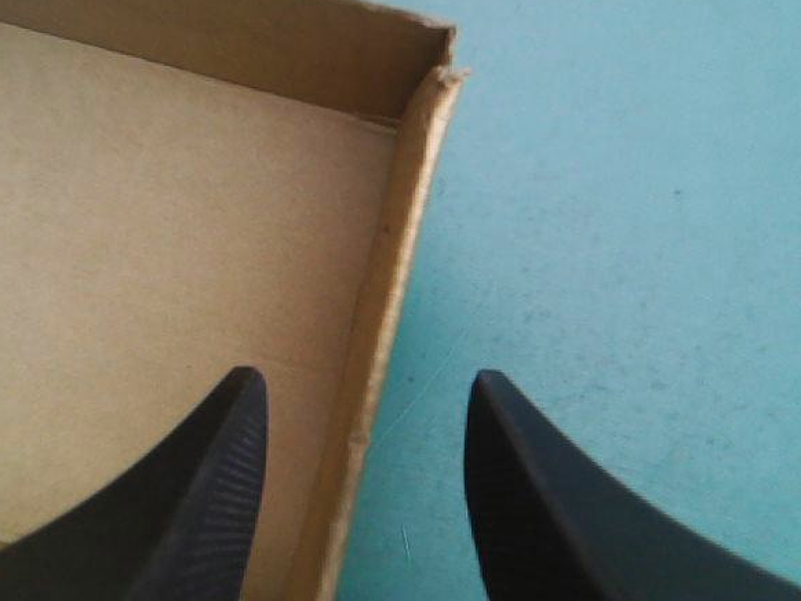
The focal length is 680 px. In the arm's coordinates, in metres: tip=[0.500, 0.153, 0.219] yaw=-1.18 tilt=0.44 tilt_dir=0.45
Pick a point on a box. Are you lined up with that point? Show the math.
Box: at (177, 146)
Going straight down, the gripper lands at: (368, 353)
Gap right in the picture ≈ -0.072 m
Gap up in the picture ≈ 0.074 m
Picture right, in the arm's axes = (cos(yaw), sin(yaw)) = (cos(-1.18), sin(-1.18)) = (0.381, -0.925)
Picture up, in the arm's axes = (-sin(yaw), cos(yaw)) = (0.925, 0.381)
Move = gap right × picture right + gap up × picture up = -0.072 × (0.381, -0.925) + 0.074 × (0.925, 0.381) = (0.041, 0.095) m
Goal = tip + move = (0.500, 0.153) + (0.041, 0.095) = (0.541, 0.248) m
Distance to move = √(0.041² + 0.095²) = 0.103 m
Lined up (within 0.02 m)? 0.103 ≥ 0.02, so no
